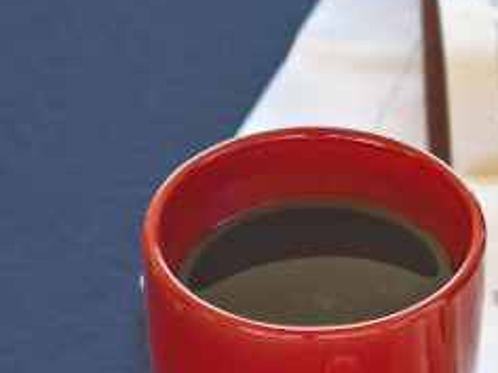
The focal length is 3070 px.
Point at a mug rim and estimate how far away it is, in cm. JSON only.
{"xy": [311, 133], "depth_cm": 80.0}
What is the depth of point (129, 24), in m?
0.982
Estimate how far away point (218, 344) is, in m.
0.743
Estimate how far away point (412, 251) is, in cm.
79.4
